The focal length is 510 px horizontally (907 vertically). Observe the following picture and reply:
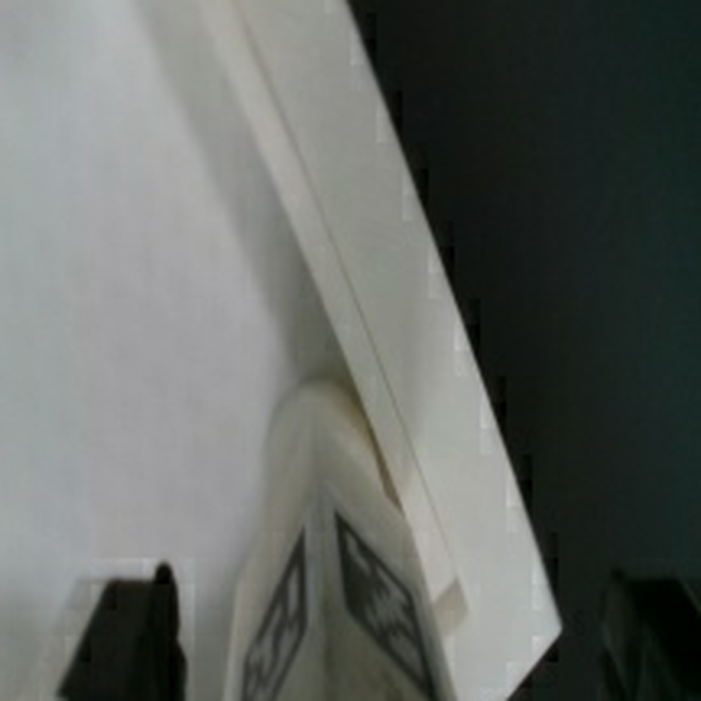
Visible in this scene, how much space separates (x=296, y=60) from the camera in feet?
0.379

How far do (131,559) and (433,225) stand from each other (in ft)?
0.346

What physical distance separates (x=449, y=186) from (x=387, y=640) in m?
0.088

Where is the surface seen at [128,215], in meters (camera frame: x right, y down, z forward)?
(-0.060, -0.021, 0.140)

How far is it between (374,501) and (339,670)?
0.047m

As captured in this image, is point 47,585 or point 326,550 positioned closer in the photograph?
point 326,550

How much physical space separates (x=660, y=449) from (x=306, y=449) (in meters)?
0.124

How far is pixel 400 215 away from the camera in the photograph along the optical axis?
0.401ft

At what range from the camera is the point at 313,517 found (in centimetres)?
10.0

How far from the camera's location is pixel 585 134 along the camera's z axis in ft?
0.504

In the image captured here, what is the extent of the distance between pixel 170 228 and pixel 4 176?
42 millimetres

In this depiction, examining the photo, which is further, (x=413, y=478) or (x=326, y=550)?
(x=413, y=478)

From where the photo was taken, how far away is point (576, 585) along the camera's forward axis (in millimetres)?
174

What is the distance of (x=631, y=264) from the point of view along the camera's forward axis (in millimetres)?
161

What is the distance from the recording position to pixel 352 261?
12.3cm

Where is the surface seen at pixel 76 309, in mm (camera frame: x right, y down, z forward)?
(-75, -6, 142)

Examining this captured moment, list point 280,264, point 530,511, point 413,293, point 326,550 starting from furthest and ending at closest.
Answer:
point 530,511
point 280,264
point 413,293
point 326,550

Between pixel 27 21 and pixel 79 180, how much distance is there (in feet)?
0.081

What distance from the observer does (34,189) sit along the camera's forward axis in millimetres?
137

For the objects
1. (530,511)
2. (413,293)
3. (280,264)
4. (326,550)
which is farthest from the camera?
(530,511)

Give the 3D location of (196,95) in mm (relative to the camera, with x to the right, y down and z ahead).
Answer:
(-41, -38, 138)

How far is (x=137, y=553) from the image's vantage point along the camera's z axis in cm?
15.3

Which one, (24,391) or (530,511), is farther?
(530,511)
